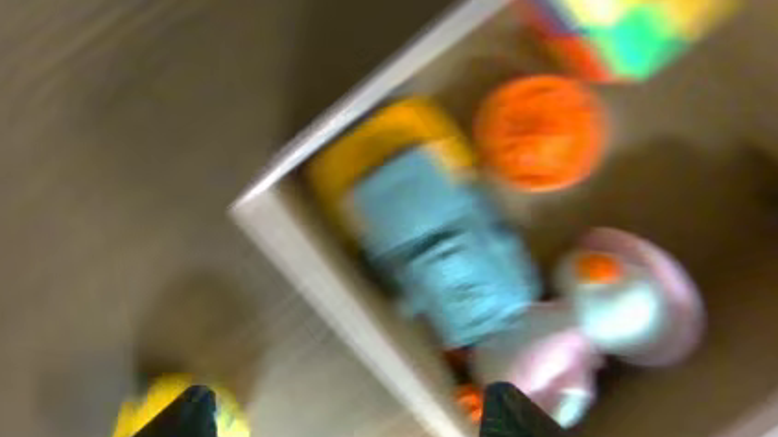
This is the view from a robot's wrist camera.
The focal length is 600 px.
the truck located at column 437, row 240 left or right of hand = right
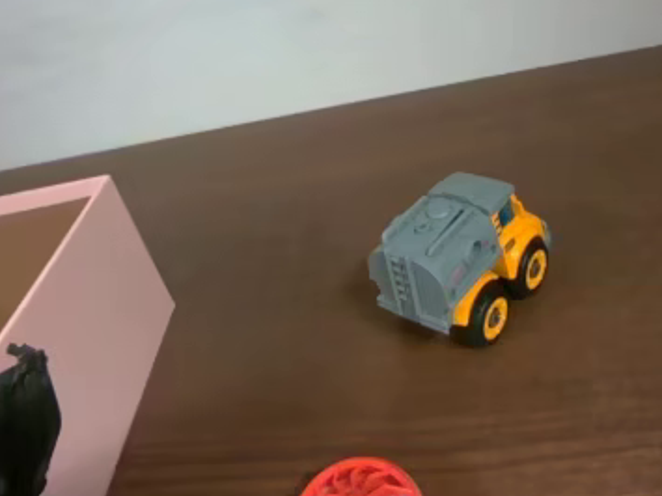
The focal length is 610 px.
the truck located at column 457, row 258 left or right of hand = right
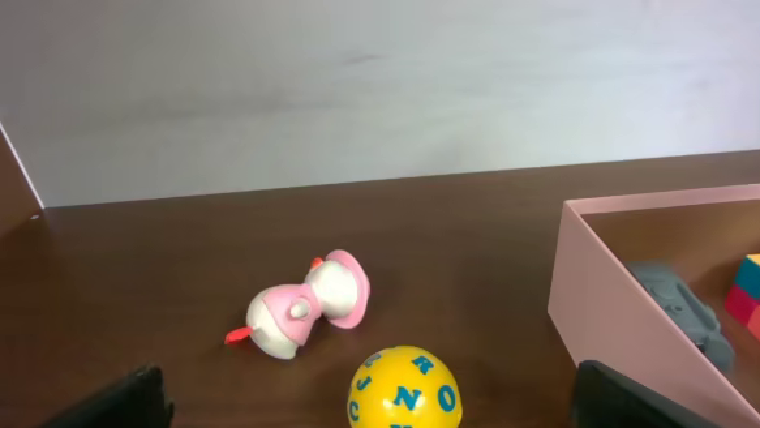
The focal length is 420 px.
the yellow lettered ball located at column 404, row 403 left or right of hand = right
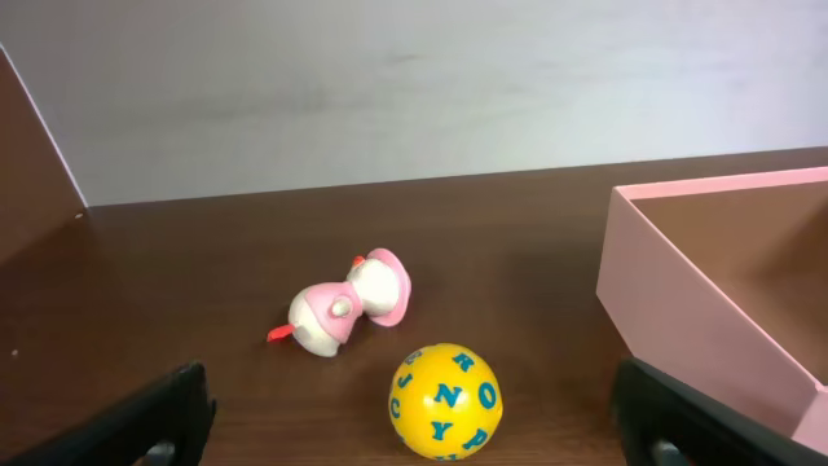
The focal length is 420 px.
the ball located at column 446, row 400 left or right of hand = right
